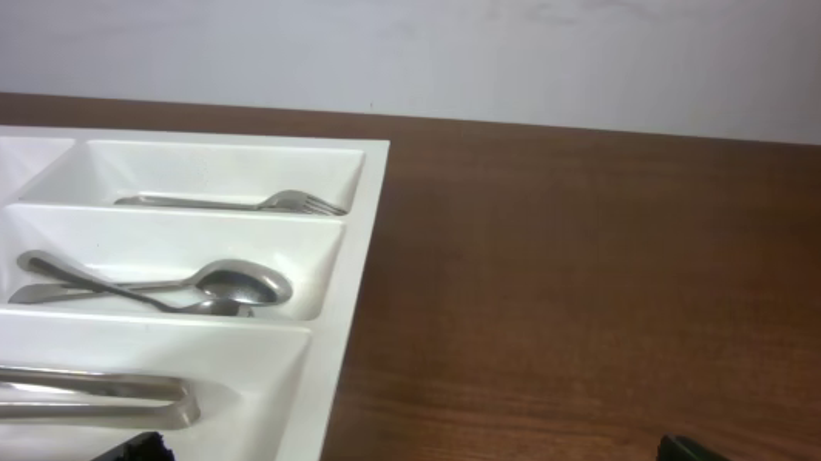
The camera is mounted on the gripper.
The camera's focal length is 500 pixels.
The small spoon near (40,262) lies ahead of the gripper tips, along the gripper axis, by 273 mm.
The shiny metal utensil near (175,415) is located 247 mm from the end effector's fingertips.
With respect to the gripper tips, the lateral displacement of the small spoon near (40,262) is 282 mm to the left.
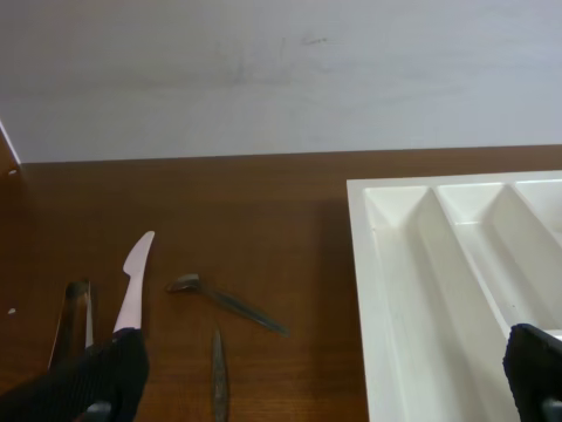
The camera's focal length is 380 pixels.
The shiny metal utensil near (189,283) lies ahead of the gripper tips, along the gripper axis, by 224 mm.
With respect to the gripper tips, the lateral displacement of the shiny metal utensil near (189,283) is 134 mm to the left.
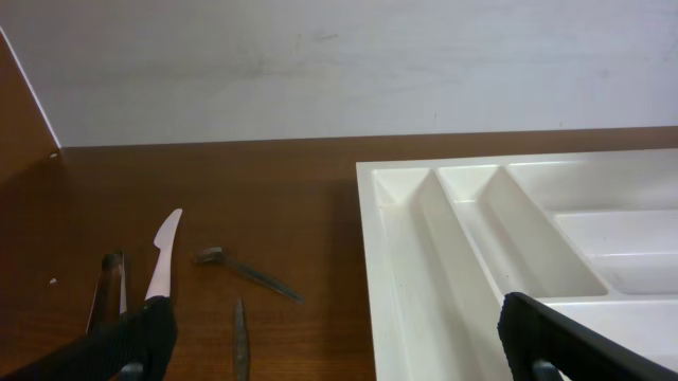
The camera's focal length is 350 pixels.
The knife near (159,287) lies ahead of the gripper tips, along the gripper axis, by 182 mm.
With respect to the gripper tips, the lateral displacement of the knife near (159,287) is 173 mm to the left.
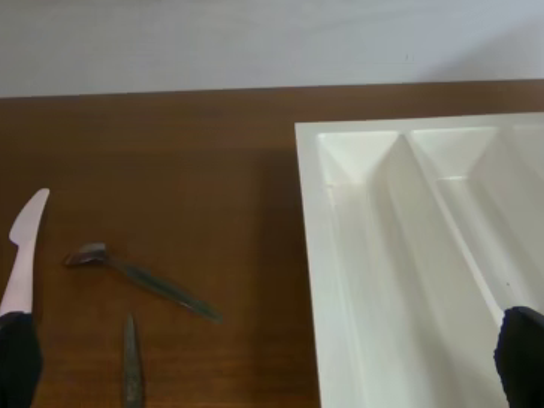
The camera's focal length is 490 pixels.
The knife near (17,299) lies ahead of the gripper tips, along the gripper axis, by 182 mm.
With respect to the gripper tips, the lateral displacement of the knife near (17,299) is 173 mm to the left.
